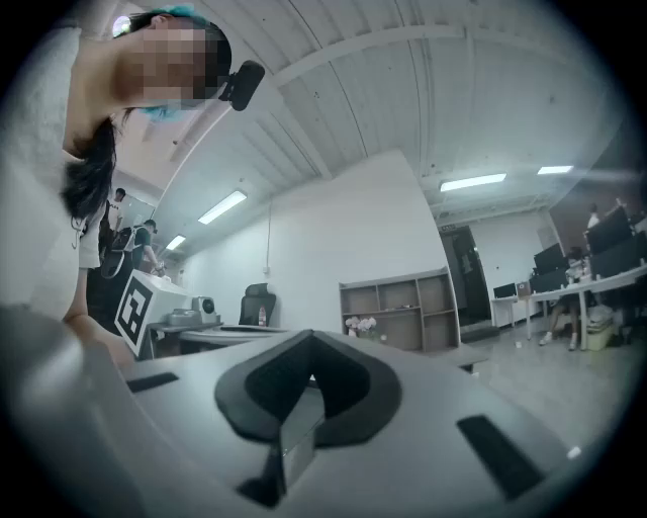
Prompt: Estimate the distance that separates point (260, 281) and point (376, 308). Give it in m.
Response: 1.46 metres

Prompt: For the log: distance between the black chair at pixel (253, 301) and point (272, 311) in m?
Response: 0.30 metres

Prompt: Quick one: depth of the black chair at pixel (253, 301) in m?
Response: 1.71 metres

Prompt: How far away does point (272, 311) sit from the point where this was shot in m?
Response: 1.61 metres

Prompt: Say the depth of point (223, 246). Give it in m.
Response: 2.59 metres

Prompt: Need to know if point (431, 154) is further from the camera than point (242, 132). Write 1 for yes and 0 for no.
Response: 1

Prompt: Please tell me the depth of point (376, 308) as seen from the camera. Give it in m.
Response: 1.23 metres

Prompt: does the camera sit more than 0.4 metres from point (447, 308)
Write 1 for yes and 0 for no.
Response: 1

